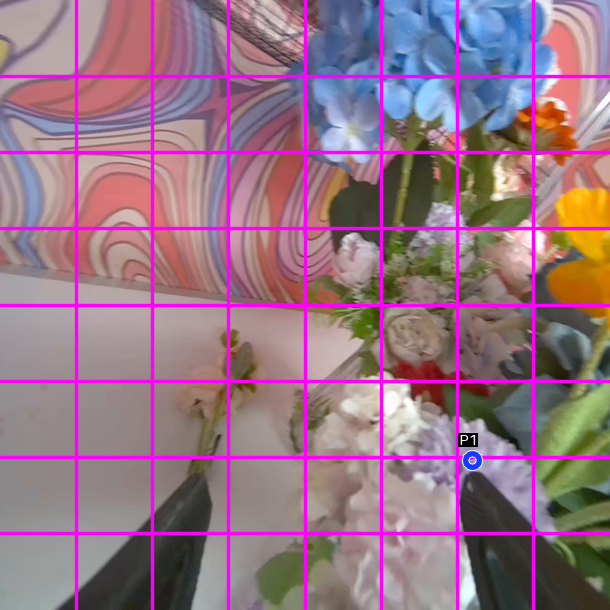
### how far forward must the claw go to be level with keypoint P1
Depth-wise, along the approach, keypoint P1 lies in front of the fingers by 2.9 centimeters.

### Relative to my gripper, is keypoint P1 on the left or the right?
Relative to the gripper, keypoint P1 is on the right.

